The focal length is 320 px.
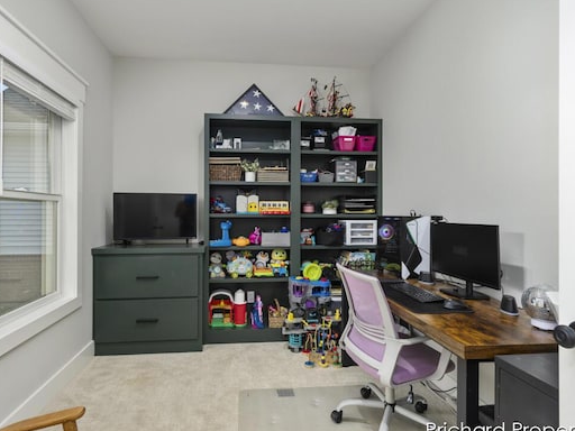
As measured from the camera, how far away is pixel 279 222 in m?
3.41

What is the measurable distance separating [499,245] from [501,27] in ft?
4.03

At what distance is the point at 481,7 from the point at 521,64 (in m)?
0.52

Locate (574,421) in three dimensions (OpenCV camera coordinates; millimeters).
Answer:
(703, 509, 847)

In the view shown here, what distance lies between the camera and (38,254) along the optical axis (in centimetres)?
202

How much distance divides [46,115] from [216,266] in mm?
1801

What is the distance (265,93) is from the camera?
3.34m

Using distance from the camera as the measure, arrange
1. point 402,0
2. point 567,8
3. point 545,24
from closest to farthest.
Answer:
1. point 567,8
2. point 545,24
3. point 402,0

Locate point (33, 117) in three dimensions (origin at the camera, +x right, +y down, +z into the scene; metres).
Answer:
(-1.66, -0.64, 1.93)

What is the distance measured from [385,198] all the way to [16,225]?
2979mm

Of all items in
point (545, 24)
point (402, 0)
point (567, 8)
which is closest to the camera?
point (567, 8)

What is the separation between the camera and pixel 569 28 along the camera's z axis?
856 millimetres

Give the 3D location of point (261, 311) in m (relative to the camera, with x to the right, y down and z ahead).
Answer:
(-0.27, 0.93, 3.07)

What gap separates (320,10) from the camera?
2456 mm

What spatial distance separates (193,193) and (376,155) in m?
1.89

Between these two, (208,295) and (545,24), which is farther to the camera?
(208,295)

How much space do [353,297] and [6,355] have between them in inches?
73.8

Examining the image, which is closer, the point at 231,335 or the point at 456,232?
the point at 456,232

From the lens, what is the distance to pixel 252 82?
3.30 m

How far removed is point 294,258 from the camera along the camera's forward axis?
3067 mm

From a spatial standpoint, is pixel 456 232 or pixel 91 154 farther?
pixel 91 154

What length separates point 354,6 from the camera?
2420 millimetres

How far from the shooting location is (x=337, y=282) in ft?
10.6
